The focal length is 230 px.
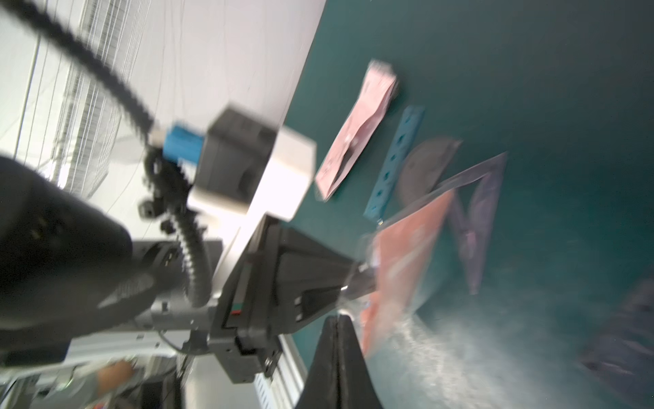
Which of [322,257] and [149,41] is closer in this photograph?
[322,257]

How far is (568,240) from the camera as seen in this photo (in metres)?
0.185

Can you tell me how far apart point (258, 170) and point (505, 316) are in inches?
9.41

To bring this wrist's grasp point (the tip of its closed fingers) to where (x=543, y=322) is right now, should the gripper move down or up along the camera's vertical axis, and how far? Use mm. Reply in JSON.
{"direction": "down", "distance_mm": 41}

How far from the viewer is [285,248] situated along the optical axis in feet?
0.480

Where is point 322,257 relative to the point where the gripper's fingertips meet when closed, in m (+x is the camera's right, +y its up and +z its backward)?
(-0.006, 0.016, -0.055)

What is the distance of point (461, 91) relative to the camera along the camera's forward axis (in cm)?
28.0

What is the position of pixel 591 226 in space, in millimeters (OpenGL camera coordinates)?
(202, -19, -177)

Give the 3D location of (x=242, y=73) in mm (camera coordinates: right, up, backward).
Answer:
(-224, 299, -578)

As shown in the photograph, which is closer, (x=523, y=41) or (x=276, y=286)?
(x=276, y=286)

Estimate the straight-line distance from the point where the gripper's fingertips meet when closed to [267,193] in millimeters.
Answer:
61

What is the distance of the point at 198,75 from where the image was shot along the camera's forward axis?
0.534 metres

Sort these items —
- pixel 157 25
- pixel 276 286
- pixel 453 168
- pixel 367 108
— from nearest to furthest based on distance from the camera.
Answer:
1. pixel 276 286
2. pixel 453 168
3. pixel 367 108
4. pixel 157 25

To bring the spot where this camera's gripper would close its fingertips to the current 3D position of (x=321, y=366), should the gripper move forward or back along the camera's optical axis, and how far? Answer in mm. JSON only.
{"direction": "back", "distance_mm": 24}

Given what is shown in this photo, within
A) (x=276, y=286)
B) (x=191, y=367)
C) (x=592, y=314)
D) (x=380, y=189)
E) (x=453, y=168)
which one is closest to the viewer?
(x=276, y=286)

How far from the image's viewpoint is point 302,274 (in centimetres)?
14.1

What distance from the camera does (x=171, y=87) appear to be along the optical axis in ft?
1.693

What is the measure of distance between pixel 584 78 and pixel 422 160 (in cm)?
15.1

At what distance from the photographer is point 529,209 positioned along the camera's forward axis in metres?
0.207

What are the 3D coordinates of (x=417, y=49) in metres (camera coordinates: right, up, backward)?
(0.130, 0.213, -0.347)

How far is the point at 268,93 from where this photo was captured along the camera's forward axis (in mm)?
625

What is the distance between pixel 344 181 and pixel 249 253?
0.899 feet

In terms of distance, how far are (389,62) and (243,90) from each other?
390 millimetres

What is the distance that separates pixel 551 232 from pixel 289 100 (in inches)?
24.94

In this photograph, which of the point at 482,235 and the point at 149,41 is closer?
the point at 482,235

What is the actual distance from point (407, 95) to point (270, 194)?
1.024 feet

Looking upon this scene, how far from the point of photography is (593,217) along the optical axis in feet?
0.583
